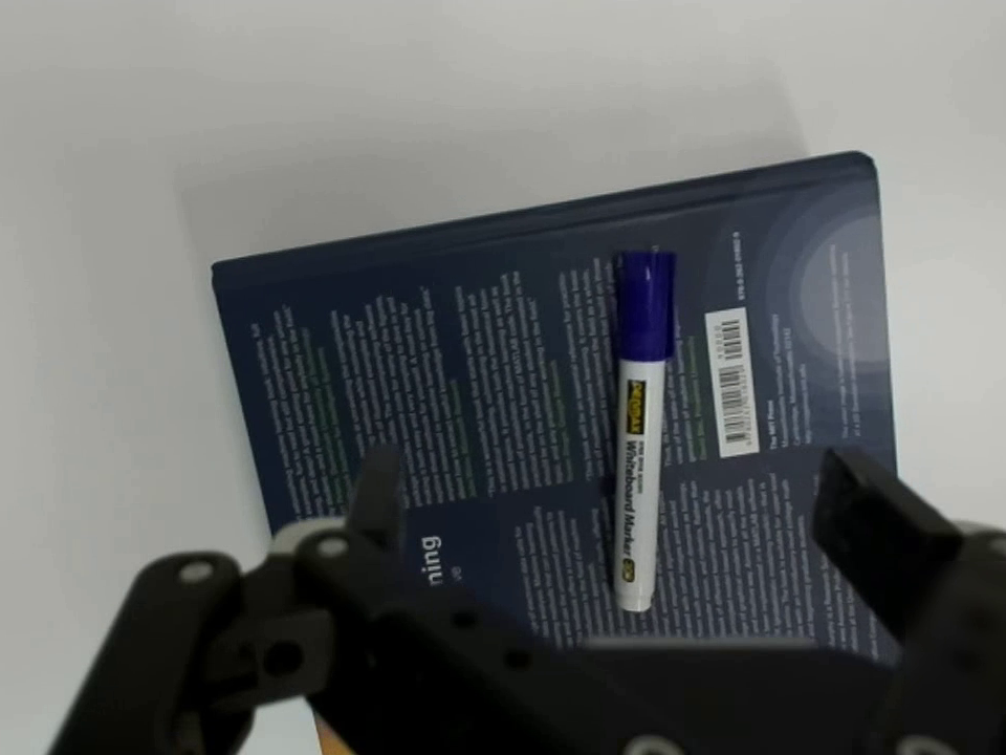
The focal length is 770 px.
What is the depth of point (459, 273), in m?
0.27
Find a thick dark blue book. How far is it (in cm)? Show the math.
Location: (417, 337)
Edges: (253, 449), (890, 403)
Size in pixels = √((890 - 253)² + (449 - 403)²) = 639 px
Real size ≈ 23.4 cm
Depth = focal length × real size / size in pixels = 770 × 23.4 / 639 = 28.2 cm
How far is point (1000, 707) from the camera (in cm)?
7.7
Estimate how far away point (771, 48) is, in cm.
29.8
